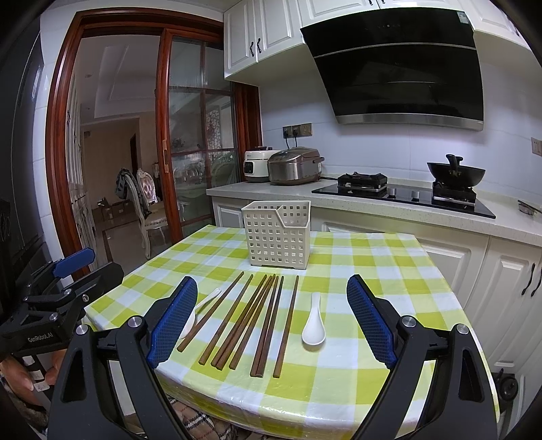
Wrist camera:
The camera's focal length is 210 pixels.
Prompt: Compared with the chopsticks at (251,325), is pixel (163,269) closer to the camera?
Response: no

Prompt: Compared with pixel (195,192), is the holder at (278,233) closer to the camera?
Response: yes

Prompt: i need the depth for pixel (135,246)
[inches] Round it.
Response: Estimated at 105 in.

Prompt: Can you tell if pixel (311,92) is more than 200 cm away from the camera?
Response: no

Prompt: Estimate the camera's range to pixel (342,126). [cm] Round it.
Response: That's 120 cm.

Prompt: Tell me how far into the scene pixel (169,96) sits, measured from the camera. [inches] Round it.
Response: The depth is 44 in.

